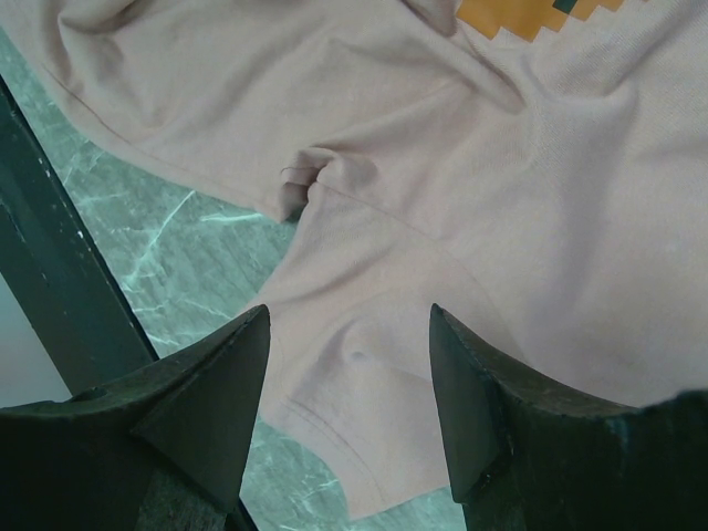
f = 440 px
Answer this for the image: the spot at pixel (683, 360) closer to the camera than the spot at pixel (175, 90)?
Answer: Yes.
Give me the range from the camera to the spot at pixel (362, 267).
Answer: Roughly 9.4 inches.
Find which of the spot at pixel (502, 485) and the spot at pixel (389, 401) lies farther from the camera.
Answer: The spot at pixel (389, 401).
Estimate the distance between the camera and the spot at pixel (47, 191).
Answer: Roughly 13.1 inches.
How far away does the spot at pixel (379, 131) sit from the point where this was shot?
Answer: Roughly 8.5 inches.
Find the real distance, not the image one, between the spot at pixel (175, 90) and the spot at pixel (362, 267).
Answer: Roughly 6.2 inches.
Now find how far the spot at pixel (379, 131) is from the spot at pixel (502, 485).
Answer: Roughly 7.0 inches.
